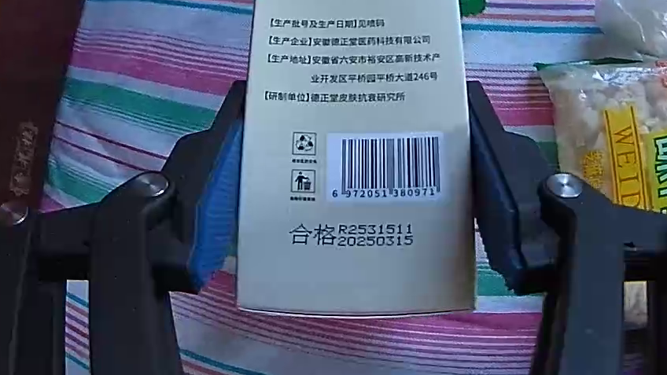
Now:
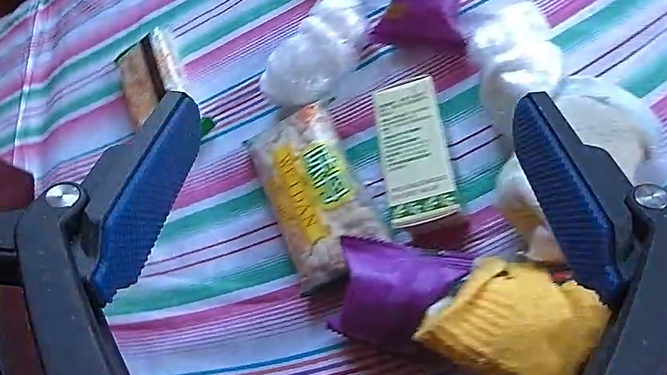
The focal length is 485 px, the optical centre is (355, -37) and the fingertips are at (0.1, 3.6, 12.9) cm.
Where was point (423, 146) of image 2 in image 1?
out of view
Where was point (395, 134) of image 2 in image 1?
out of view
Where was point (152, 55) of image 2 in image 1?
out of view
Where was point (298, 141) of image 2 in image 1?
[647, 110]
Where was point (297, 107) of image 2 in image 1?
[652, 56]
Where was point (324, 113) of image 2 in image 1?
out of view
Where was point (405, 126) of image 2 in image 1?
out of view
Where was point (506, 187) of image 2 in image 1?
out of view
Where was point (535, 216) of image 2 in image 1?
out of view
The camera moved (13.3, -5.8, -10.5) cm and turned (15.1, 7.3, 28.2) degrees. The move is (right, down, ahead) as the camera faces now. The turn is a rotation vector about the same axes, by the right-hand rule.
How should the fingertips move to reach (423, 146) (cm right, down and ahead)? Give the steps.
In image 1: out of view, so can't triangulate
Estimated depth: about 20.6 cm
Right of the camera: about 3.1 cm
Down from the camera: about 8.3 cm
Offset = (right, down, depth) - fingertips = (3.1, 8.3, 20.6) - (0.1, 3.6, 12.9) = (3.0, 4.7, 7.7) cm
If I closed now, would that point be between the fingertips? no
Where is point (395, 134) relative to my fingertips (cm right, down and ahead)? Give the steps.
In image 1: out of view, so can't triangulate
Estimated depth: about 21.6 cm
Right of the camera: about 1.9 cm
Down from the camera: about 8.0 cm
Offset = (right, down, depth) - fingertips = (1.9, 8.0, 21.6) - (0.1, 3.6, 12.9) = (1.8, 4.4, 8.7) cm
If I closed now, would that point be between the fingertips? no
